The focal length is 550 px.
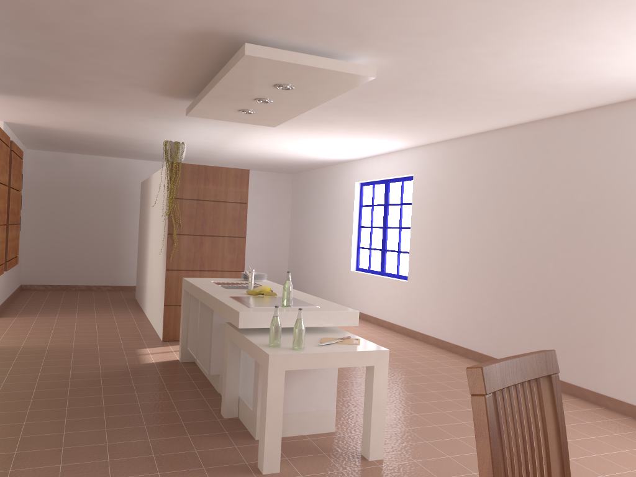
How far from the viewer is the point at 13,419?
355cm

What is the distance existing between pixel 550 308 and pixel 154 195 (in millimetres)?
5154

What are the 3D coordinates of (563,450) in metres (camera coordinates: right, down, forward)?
(0.57, 0.49, 1.28)

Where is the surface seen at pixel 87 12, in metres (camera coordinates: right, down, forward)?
(-1.32, -1.29, 3.15)

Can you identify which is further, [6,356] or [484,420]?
[6,356]

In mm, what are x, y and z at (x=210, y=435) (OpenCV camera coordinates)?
(-676, 1237, 3455)

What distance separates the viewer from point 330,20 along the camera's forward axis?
3085mm

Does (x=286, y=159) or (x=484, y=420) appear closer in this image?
(x=484, y=420)

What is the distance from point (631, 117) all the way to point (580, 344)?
1931 mm

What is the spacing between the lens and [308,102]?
4486mm

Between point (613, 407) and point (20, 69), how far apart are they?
551cm

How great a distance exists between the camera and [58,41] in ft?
12.1

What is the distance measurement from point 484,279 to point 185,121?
3.79 meters

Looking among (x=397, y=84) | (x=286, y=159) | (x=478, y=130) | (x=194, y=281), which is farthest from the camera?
(x=286, y=159)

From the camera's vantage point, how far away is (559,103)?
4633mm

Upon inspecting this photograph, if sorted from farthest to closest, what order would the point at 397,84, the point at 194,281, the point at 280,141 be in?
the point at 280,141
the point at 194,281
the point at 397,84

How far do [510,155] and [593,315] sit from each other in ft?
6.04

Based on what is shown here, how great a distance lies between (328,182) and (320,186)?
0.37m

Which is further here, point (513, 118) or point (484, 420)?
point (513, 118)

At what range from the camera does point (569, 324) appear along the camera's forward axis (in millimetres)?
4875

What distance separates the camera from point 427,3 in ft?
9.15

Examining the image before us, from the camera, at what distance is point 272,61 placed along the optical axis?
344 cm

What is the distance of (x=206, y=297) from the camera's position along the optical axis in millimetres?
4273
